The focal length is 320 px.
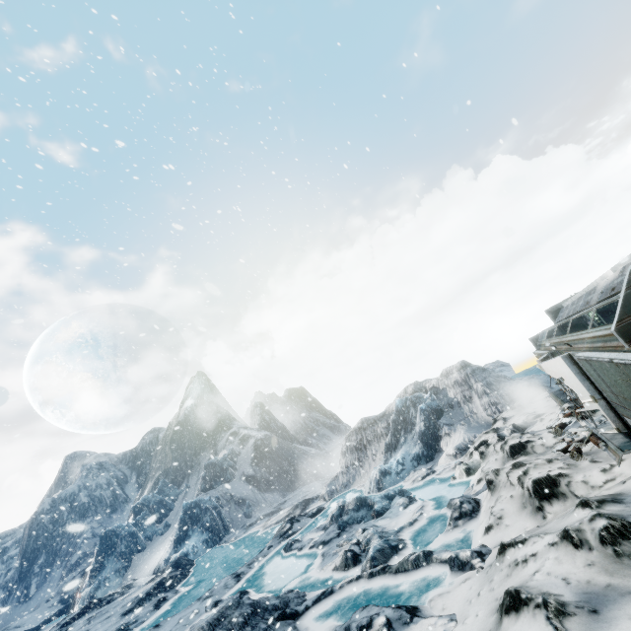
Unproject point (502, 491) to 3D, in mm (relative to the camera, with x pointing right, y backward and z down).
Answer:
(6833, -11539, 6437)

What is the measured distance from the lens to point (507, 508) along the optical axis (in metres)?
10.3

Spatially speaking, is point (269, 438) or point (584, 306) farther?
point (269, 438)

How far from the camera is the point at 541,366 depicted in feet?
37.9

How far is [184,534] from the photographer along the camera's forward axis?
39.7m

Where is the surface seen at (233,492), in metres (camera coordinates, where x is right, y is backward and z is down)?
(-12.27, -47.03, 26.38)

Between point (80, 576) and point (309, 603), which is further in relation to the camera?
point (80, 576)

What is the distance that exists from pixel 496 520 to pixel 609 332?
6879mm

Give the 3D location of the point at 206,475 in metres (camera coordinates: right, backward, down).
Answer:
(-17.29, -50.06, 25.42)

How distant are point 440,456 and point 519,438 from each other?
10.1 m

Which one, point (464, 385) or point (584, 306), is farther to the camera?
point (464, 385)

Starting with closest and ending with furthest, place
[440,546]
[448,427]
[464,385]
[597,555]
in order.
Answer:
[597,555]
[440,546]
[448,427]
[464,385]

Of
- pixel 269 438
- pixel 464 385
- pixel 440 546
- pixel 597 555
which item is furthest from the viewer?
pixel 269 438

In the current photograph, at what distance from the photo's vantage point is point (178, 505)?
53656 millimetres

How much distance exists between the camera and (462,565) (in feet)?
30.2

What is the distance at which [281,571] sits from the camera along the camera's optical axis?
18.1 metres

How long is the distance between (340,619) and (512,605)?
23.2ft

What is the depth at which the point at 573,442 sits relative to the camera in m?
11.0

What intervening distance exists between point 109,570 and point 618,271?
197ft

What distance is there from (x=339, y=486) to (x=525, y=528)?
24.6 meters

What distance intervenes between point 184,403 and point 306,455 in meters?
37.8

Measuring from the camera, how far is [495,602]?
6.63 metres

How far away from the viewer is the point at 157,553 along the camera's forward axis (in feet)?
137
